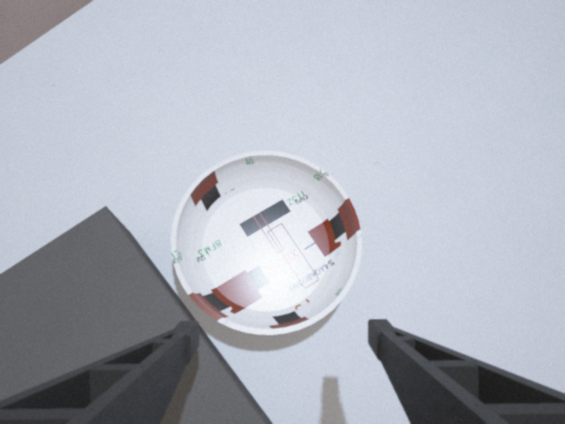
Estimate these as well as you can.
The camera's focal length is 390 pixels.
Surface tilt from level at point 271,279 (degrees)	0°
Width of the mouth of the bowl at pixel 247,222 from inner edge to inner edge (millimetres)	100 millimetres
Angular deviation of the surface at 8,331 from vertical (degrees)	90°
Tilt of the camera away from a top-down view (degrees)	21°
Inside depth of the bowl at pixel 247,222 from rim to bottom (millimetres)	23 millimetres
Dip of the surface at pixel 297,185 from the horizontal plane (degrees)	50°
